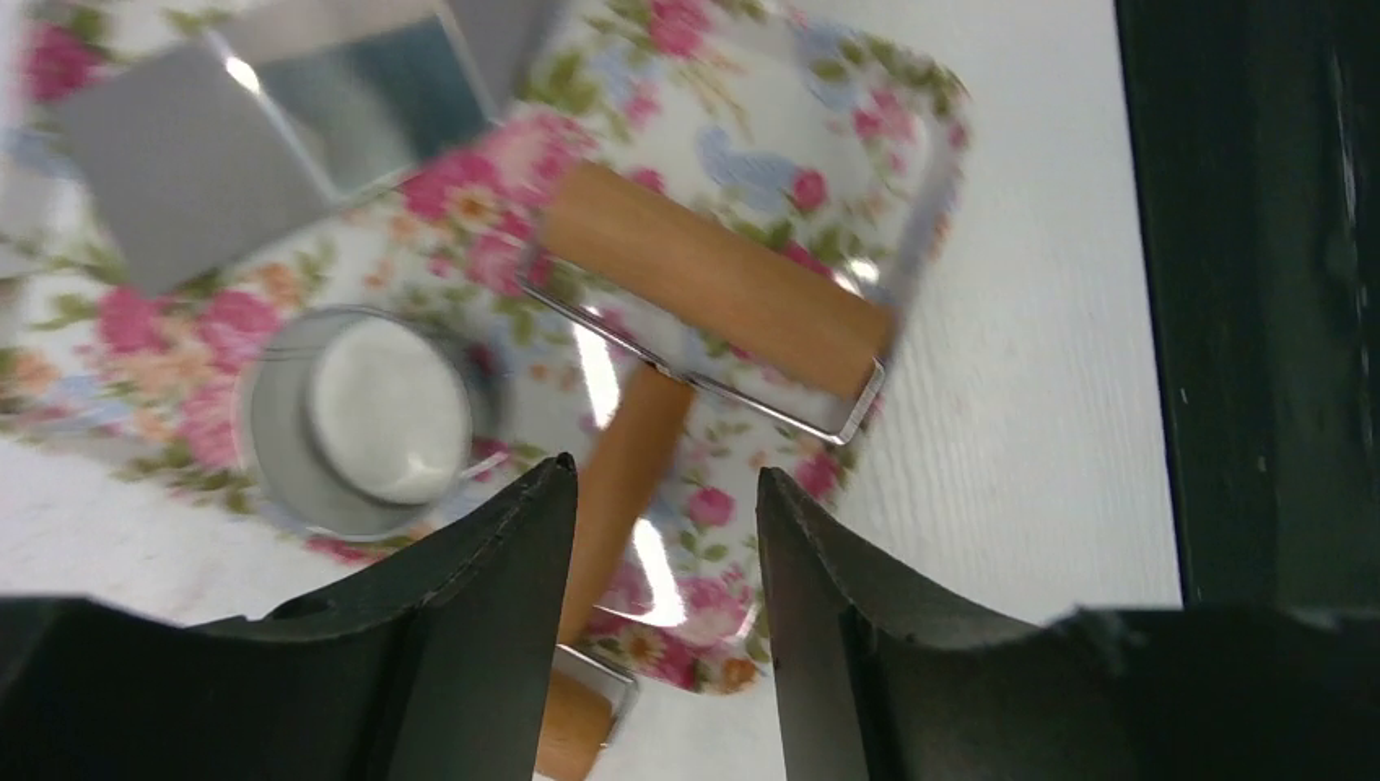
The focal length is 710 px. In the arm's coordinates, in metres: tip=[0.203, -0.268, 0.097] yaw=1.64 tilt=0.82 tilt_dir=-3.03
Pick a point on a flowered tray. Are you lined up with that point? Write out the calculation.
Flowered tray: pixel (764, 113)
Going straight down, the gripper lands at: (681, 437)
Gap right in the image ≈ 0.025 m
Gap up in the image ≈ 0.105 m
Image right, in the arm's axes = (cos(yaw), sin(yaw)) = (cos(1.64), sin(1.64)) = (-0.069, 0.998)
Image up, in the arm's axes = (-sin(yaw), cos(yaw)) = (-0.998, -0.069)
Move = gap right · image right + gap up · image up = 0.025 · (-0.069, 0.998) + 0.105 · (-0.998, -0.069) = (-0.107, 0.018) m
Target = tip + move = (0.203, -0.268) + (-0.107, 0.018) = (0.096, -0.250) m
Distance to move = √((-0.107)² + 0.018²) = 0.109 m
Lined up (within 0.02 m)? 0.109 ≥ 0.02, so no
